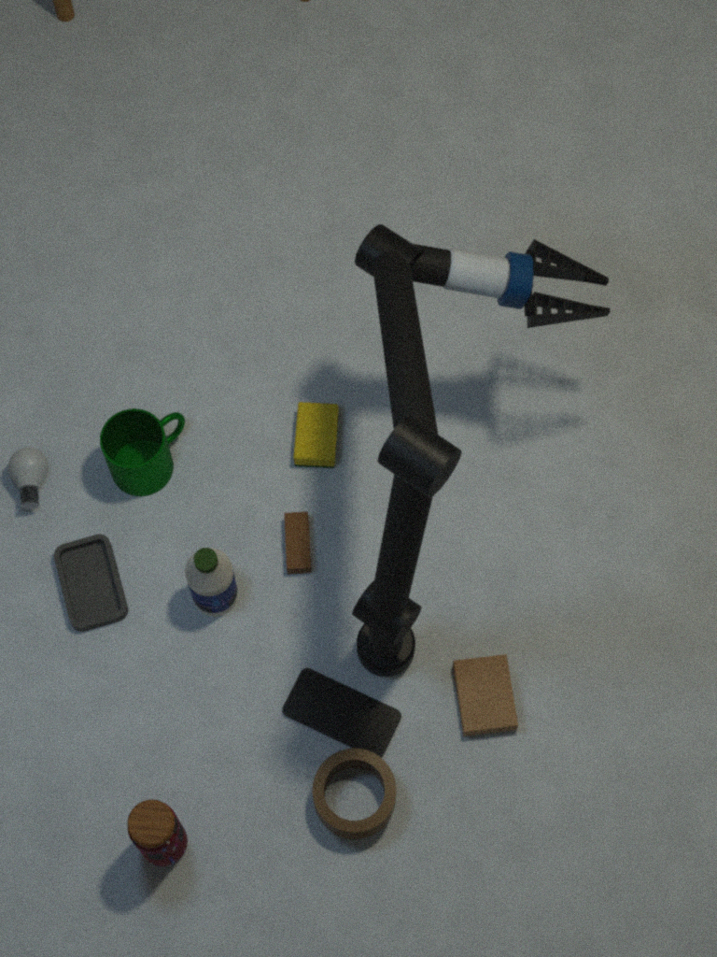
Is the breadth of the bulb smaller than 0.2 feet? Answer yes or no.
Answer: yes
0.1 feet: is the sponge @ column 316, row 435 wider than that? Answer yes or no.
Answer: yes
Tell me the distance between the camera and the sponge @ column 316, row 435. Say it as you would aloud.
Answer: seven feet
